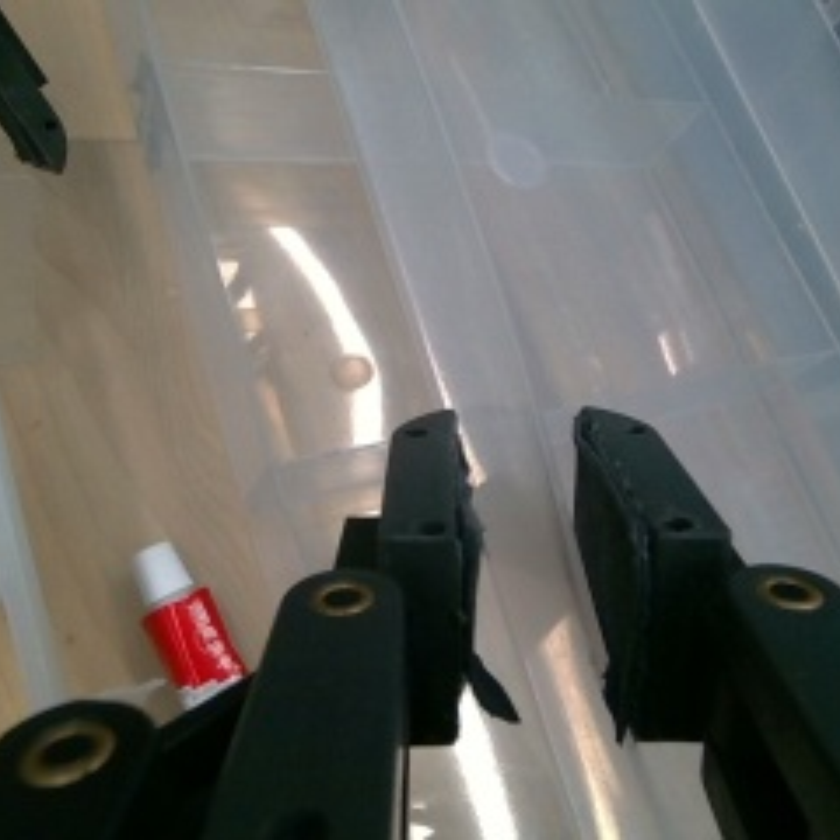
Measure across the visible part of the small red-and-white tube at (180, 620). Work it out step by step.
Actual size ~ 2.0 cm
Opposite edges: (148, 636), (214, 605)
Apparent size = sqrt((214 - 148)**2 + (636 - 605)**2) = 73 px
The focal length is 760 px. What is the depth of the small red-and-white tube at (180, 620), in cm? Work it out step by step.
Distance from the camera = focal length * actual size / apparent size = 760 * 2.0 / 73 = 20.8 cm
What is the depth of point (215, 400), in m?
0.275
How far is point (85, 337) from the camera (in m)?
0.263
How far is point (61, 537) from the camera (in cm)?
23.4
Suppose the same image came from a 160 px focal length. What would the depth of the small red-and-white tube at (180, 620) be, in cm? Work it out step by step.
Distance from the camera = focal length * actual size / apparent size = 160 * 2.0 / 73 = 4.4 cm
